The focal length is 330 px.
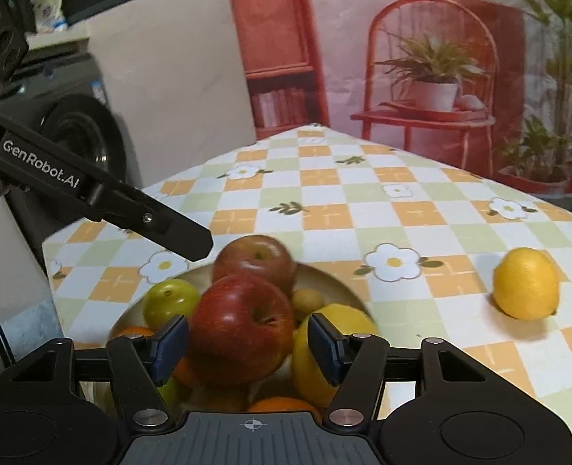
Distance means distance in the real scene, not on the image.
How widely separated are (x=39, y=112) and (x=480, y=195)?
1116mm

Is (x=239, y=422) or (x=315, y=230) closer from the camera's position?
(x=239, y=422)

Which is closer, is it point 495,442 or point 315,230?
point 495,442

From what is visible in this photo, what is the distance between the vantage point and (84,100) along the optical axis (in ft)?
3.10

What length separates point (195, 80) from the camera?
1.10 metres

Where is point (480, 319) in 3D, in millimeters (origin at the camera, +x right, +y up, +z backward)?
(157, -67, -226)

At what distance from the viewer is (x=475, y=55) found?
0.72 metres

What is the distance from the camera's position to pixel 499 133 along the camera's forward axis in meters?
0.83

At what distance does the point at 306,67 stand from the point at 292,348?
79.3cm

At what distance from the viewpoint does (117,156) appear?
1.14m

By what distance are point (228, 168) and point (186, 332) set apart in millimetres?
435

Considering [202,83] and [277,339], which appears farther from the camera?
[202,83]

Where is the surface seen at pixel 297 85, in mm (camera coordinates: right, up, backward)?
(36, 388, -823)

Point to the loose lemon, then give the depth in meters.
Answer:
(525,284), 0.196 meters

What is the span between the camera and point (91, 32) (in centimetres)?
98.0

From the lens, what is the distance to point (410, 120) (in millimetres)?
853

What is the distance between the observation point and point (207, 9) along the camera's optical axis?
37.32 inches

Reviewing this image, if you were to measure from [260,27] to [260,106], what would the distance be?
22.3cm
